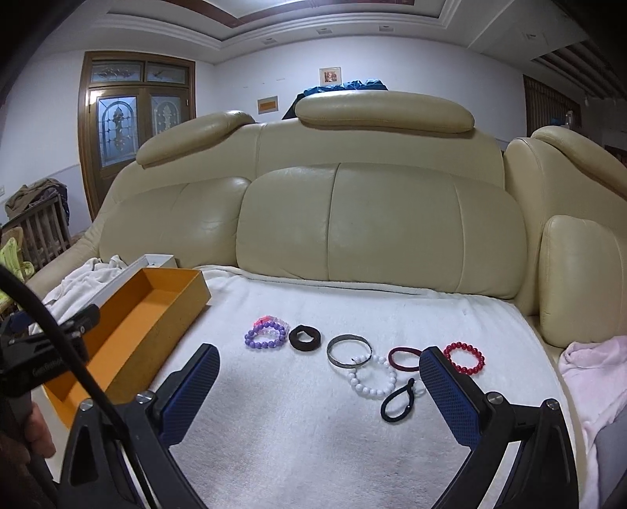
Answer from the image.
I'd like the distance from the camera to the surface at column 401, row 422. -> 22.2 cm
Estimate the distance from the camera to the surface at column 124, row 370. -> 22.7 cm
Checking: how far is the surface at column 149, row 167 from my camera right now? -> 74.1 cm
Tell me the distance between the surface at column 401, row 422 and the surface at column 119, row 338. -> 49.5 cm
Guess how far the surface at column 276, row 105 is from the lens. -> 326.6 cm
